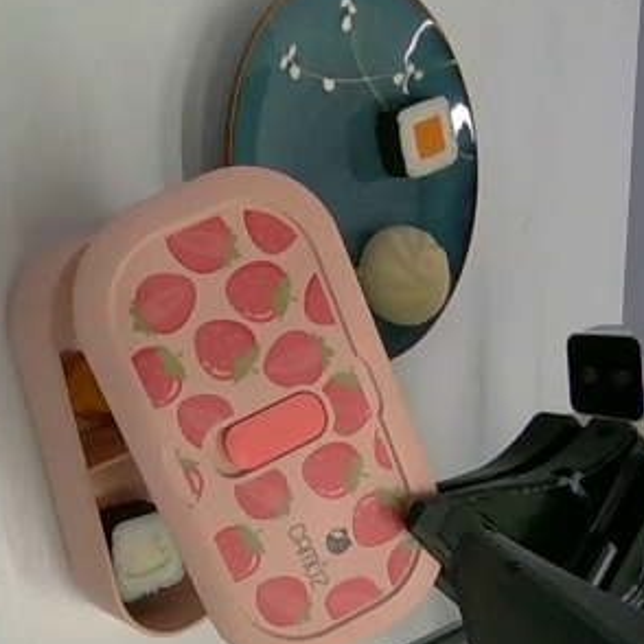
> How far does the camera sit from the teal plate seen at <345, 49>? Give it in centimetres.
Roughly 47.4cm.
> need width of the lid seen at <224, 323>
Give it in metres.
Roughly 0.101m.
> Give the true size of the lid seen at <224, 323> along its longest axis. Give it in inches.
Roughly 7.2in.
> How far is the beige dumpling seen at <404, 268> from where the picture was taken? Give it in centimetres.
Roughly 48.6cm.
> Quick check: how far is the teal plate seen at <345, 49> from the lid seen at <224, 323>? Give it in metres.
Roughly 0.255m.
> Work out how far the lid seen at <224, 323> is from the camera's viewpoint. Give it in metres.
Roughly 0.301m.
